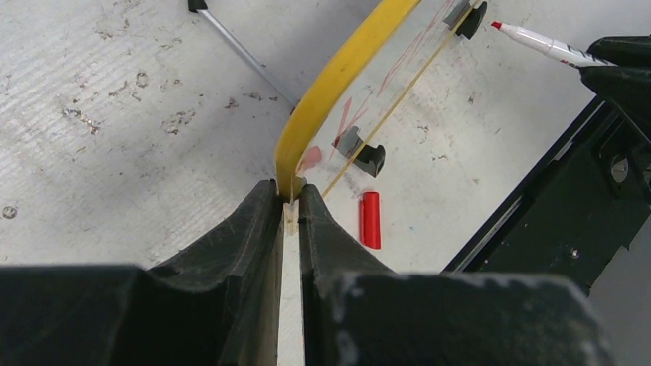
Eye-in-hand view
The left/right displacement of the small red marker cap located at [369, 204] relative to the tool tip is 2 inches right.
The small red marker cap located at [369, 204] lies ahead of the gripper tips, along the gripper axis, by 3 inches.
